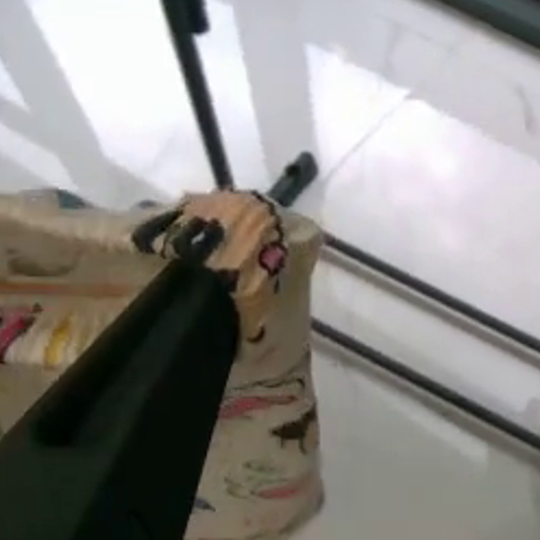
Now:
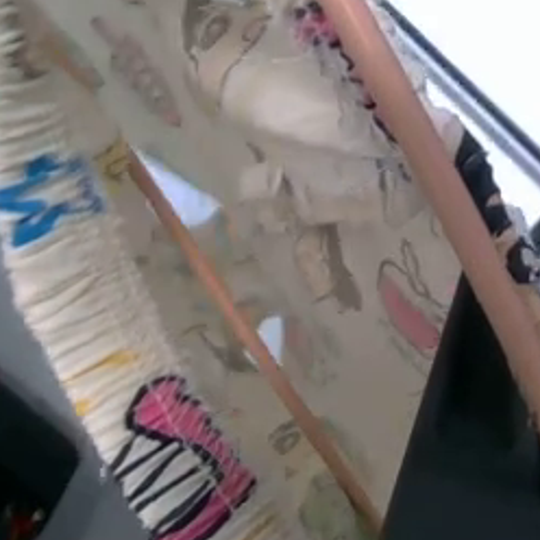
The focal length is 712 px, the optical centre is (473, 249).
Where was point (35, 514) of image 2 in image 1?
out of view
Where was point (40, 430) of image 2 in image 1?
out of view
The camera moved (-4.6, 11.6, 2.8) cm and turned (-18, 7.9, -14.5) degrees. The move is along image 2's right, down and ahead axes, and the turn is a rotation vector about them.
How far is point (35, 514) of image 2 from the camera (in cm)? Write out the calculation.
Same point in image 1: out of view, so can't triangulate
Estimated depth: about 65.6 cm
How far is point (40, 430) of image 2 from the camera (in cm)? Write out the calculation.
Same point in image 1: out of view, so can't triangulate
Estimated depth: about 65.9 cm
